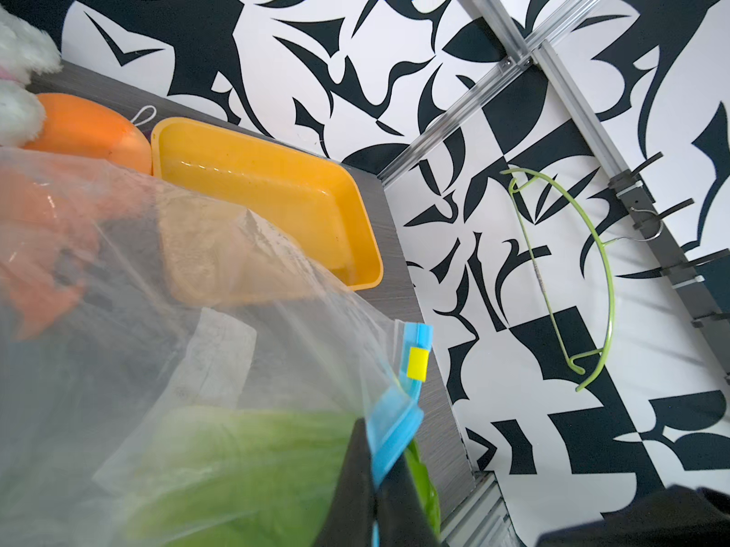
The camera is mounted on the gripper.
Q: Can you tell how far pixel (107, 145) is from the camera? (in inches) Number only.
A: 11.7
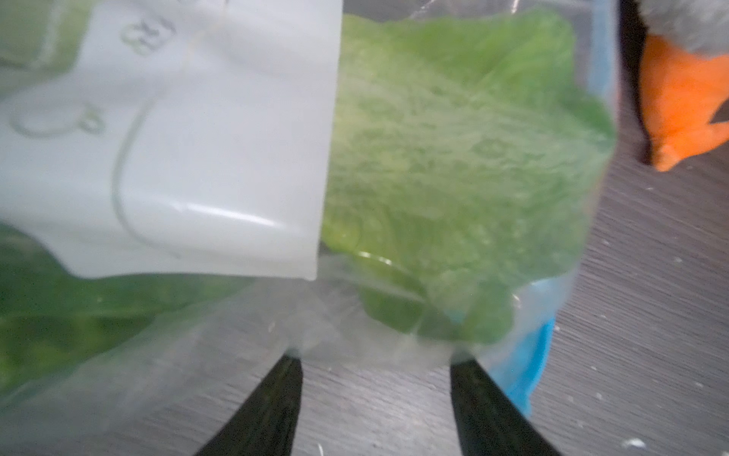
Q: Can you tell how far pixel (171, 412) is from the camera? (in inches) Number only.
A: 5.6
